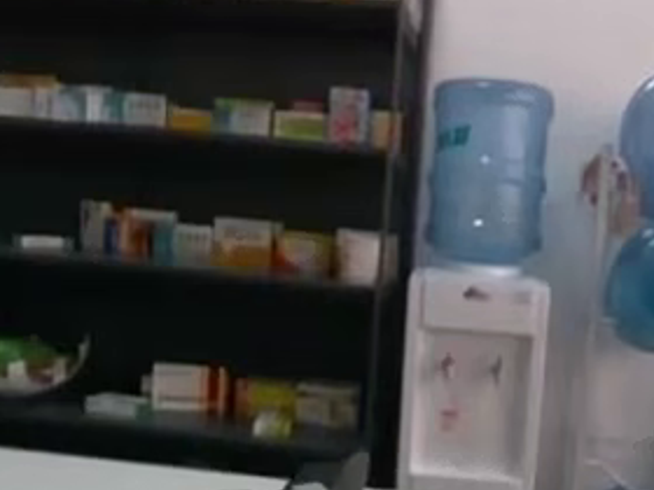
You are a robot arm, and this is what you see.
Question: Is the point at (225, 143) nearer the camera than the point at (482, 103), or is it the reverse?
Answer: the point at (482, 103)

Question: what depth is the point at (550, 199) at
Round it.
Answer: 6ft

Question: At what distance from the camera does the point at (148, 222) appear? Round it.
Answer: 7ft

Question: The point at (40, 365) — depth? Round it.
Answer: 7ft

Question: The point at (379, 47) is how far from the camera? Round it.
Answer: 6ft

